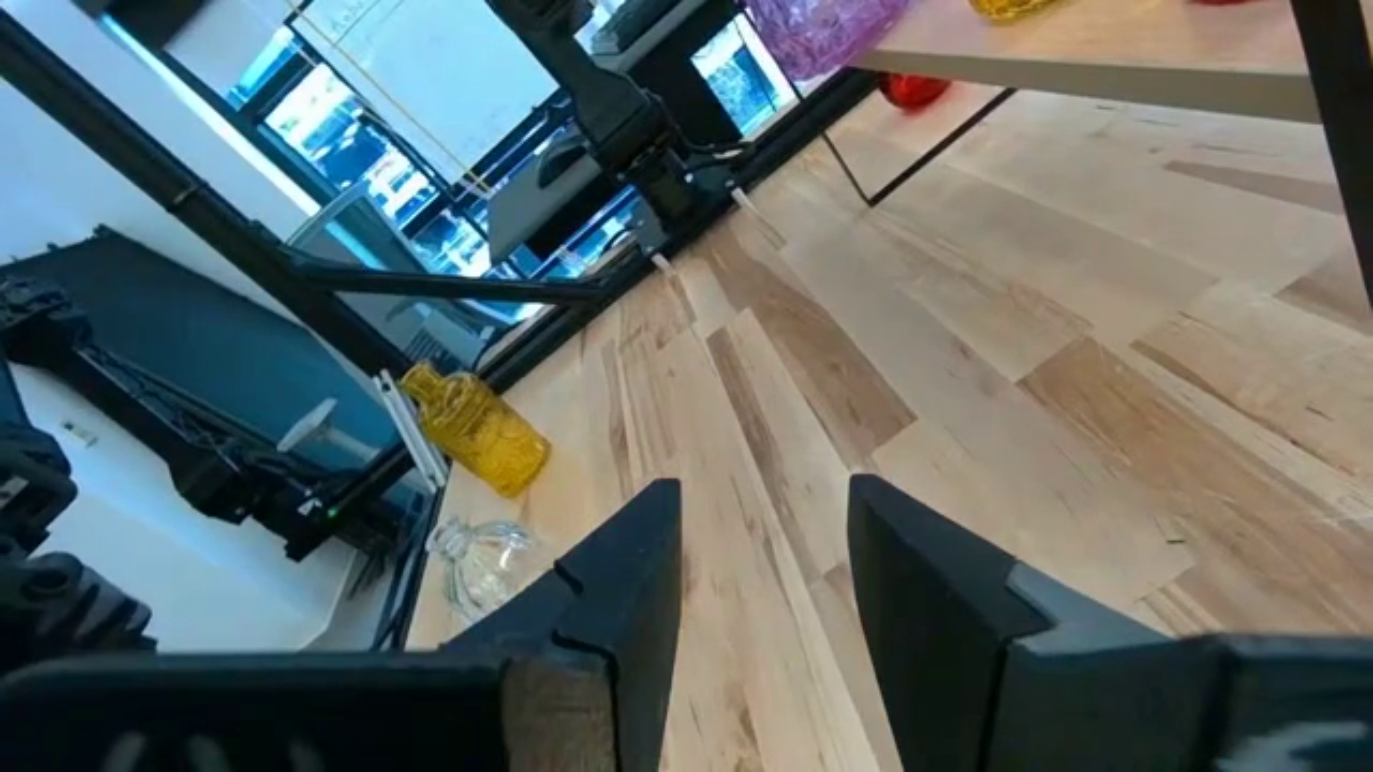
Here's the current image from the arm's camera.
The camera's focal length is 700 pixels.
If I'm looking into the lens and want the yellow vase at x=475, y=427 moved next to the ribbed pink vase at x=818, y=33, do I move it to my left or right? left
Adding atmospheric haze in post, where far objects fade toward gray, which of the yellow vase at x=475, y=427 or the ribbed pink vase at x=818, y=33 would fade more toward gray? the yellow vase
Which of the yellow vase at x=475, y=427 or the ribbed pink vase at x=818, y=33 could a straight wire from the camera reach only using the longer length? the yellow vase
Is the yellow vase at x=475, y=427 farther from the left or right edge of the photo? right
